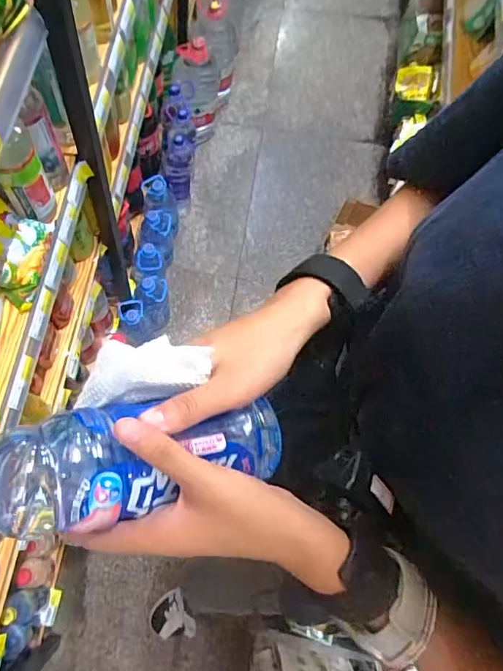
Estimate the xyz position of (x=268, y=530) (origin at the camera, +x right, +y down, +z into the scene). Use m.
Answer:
(0.005, 0.106, 0.265)

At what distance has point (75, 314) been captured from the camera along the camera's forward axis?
0.895m

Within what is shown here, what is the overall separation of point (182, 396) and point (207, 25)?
1.558 meters

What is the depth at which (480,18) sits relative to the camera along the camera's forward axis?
4.470ft

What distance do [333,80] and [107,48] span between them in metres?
1.101

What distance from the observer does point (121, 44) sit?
31.89 inches

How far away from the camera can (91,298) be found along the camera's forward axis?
92.8cm

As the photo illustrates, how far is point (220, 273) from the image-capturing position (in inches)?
58.39

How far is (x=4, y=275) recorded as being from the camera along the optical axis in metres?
0.611

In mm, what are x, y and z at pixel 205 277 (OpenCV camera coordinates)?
(-161, -177, 1480)

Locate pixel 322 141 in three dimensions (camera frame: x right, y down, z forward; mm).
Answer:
(196, -619, 1627)

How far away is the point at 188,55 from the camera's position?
1.345 meters

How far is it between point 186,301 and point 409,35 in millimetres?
1036

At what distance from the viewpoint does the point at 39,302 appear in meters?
0.652

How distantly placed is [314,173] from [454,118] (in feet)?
4.230

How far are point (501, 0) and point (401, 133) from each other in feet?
1.094

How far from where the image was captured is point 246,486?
266 mm
